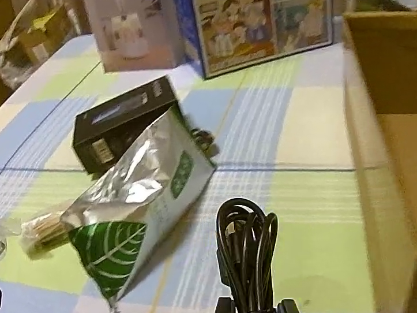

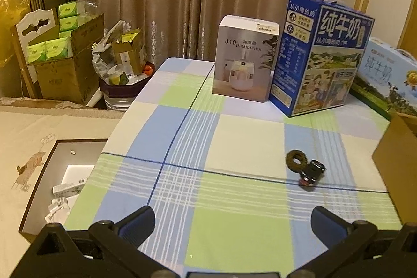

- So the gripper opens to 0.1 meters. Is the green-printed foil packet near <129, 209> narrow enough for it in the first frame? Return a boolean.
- true
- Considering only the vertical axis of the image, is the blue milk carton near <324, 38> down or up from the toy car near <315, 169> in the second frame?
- up
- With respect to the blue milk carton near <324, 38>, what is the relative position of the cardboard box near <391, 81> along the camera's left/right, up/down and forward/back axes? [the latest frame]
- right 0.280 meters, down 0.029 meters, forward 0.140 meters
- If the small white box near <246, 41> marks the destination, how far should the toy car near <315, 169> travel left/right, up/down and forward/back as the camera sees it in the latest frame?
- left 0.120 meters, up 0.272 meters, forward 0.072 meters
